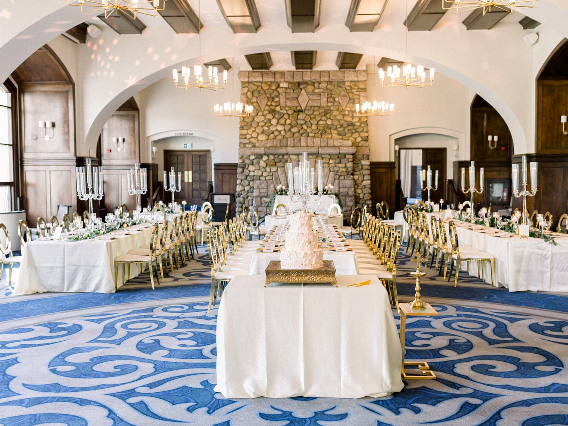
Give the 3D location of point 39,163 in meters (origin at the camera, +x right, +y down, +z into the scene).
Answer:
(-5.52, -1.12, 12.14)

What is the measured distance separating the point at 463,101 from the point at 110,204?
11.5m

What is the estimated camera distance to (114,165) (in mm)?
16829

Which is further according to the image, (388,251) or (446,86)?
(446,86)

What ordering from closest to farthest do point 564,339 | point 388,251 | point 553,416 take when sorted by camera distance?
1. point 553,416
2. point 564,339
3. point 388,251

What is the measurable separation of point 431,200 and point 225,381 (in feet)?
51.8

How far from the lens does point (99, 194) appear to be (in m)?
8.04

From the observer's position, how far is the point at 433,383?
360cm

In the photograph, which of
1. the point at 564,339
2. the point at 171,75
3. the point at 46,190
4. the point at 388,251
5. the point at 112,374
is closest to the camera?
the point at 112,374

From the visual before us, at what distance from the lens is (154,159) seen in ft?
59.0

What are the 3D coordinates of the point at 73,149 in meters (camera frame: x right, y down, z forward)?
(-4.69, -1.41, 11.97)

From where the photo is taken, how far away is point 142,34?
1145 centimetres

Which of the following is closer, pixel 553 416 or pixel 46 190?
pixel 553 416

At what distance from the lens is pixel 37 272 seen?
22.3 ft

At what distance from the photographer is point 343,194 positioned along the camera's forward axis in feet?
54.1

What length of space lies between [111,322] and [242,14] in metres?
6.78

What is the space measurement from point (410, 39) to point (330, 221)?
4.09m

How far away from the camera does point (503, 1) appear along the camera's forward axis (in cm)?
834

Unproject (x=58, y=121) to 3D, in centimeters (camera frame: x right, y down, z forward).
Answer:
(-502, -205, 1199)

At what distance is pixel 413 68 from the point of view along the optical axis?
33.1ft

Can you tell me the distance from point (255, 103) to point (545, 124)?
8.49 metres

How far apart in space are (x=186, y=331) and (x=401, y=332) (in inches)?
86.0

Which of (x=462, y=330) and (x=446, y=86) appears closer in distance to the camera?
(x=462, y=330)
